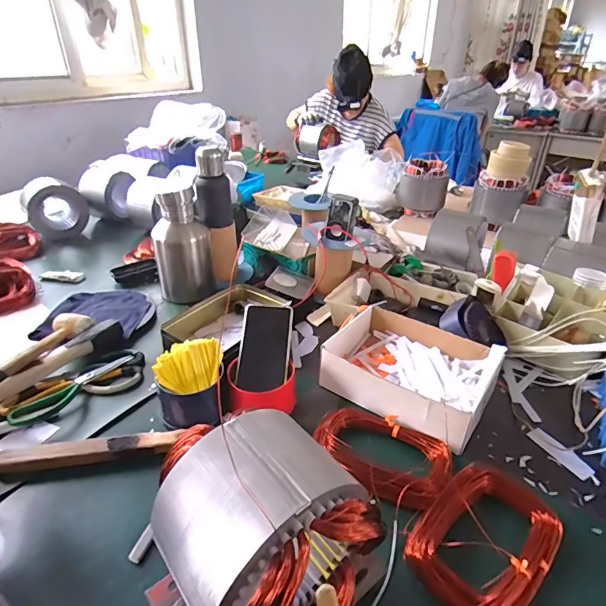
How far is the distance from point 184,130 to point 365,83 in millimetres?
839

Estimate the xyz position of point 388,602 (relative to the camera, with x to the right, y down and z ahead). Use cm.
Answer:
(8.7, 30.5, 42.2)

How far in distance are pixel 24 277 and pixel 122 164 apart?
0.737 metres

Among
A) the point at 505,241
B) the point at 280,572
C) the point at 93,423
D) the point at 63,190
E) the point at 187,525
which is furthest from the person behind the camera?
the point at 63,190

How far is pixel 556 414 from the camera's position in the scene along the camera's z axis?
2.168 ft

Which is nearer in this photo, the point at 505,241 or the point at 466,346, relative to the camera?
the point at 466,346

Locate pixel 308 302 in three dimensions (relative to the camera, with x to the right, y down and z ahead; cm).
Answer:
(1.2, -0.2, 92.6)

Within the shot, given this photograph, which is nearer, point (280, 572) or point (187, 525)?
point (280, 572)

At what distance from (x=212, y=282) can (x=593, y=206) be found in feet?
2.680

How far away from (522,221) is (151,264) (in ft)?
3.138

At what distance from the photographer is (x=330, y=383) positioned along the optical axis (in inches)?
27.03

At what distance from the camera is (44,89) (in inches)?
77.62

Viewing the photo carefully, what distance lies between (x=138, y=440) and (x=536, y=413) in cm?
60.8

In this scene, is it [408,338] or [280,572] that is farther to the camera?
[408,338]

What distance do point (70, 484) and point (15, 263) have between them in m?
0.687

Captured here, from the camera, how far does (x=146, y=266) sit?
40.41 inches

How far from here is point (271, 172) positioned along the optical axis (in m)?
2.142

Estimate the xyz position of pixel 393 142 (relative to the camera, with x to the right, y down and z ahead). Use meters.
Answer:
(0.454, -0.810, 2.085)

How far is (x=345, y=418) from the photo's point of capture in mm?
616

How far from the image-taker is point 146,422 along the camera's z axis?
0.628 meters

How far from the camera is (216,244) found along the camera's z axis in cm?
97.8

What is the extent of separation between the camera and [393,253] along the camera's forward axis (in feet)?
3.455

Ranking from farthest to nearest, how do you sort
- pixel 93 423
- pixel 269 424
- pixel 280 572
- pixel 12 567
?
pixel 93 423 → pixel 12 567 → pixel 269 424 → pixel 280 572
